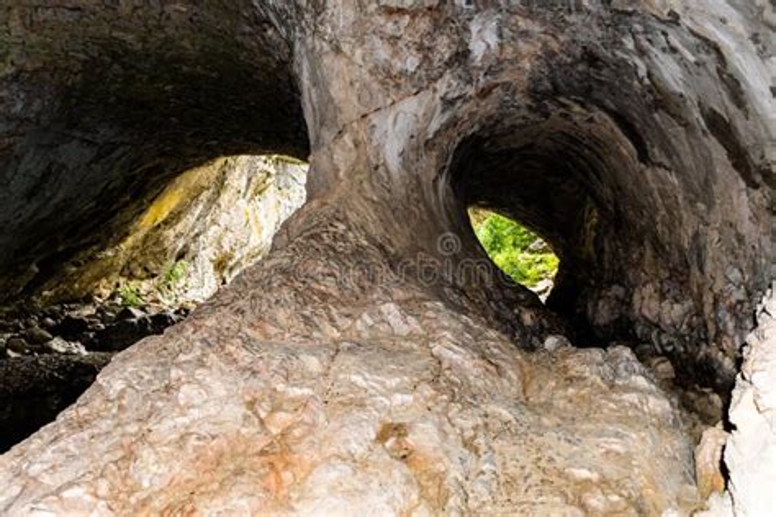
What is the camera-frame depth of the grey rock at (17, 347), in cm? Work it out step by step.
Edges: (5, 346), (29, 346)
Actual span across the line of sight ≈ 24.2 cm
Span in the image = 29 − 5 = 24 px
Focal length ≈ 670 px
Depth = focal length × actual span ÷ span in the image = 670 × 24.2 ÷ 24 = 675.6 cm
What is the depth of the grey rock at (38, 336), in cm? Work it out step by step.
Edges: (25, 334), (52, 336)
Actual span across the line of sight ≈ 28.0 cm
Span in the image = √((52 − 25)² + (336 − 334)²) = 27 px
Depth = focal length × actual span ÷ span in the image = 670 × 28.0 ÷ 27 = 694.8 cm
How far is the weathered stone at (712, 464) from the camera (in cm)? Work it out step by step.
Edges: (712, 426), (709, 496)
Actual span across the line of sight ≈ 19.4 cm
Span in the image = √((712 − 709)² + (496 − 426)²) = 70 px
Depth = focal length × actual span ÷ span in the image = 670 × 19.4 ÷ 70 = 185.7 cm
